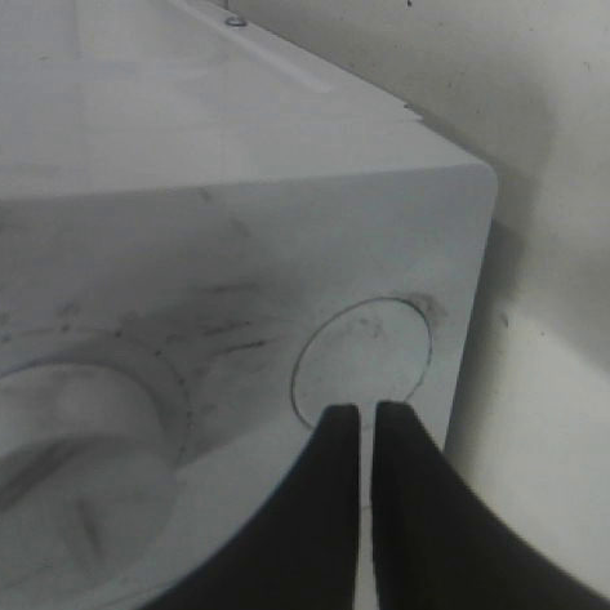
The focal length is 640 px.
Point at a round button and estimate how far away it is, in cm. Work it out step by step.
Pixel: (366, 357)
Edge pixels: (295, 410), (425, 319)
Apparent size = sqrt((425 - 295)^2 + (410 - 319)^2) = 159 px
Physical size ≈ 3.5 cm
Depth = focal length * physical size / apparent size = 640 * 3.5 / 159 = 14.1 cm
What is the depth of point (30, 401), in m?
0.10
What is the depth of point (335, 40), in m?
0.24
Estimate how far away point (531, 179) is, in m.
0.16
